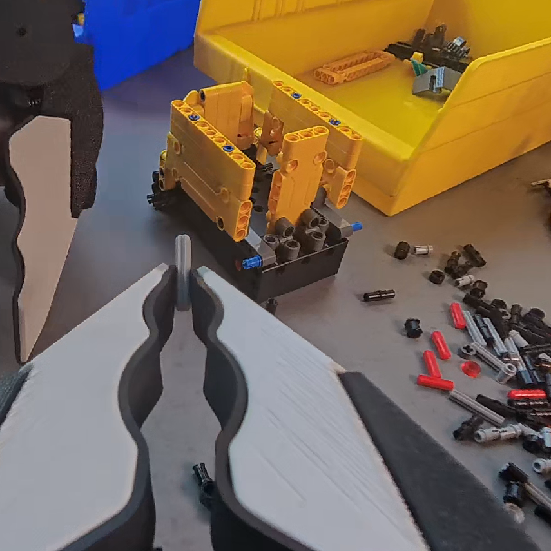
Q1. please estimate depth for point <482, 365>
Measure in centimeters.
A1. 27.4

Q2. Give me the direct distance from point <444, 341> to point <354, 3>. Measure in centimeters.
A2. 34.5

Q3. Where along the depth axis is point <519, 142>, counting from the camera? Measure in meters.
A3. 0.415

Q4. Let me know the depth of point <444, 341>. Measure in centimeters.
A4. 28.1

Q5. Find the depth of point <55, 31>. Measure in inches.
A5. 8.1

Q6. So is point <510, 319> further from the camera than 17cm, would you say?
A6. yep

